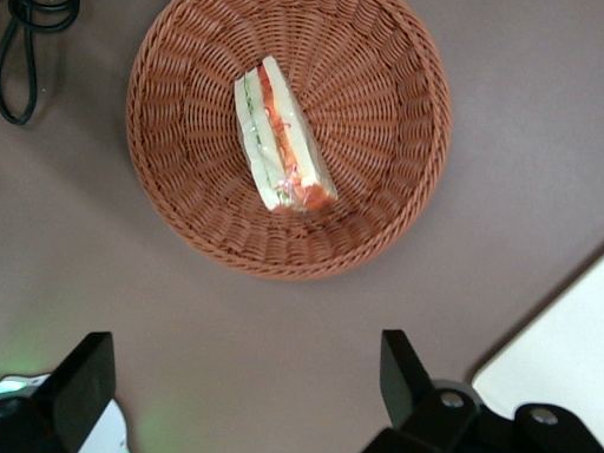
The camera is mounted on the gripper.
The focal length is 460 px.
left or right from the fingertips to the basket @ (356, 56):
right
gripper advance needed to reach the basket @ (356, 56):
11.6 in
